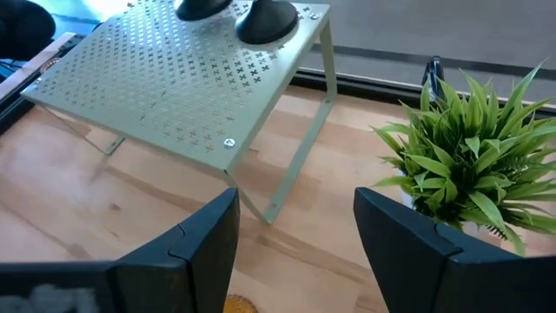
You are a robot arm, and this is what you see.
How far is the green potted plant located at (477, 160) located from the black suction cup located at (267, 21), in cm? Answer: 22
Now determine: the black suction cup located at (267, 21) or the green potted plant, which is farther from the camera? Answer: black suction cup
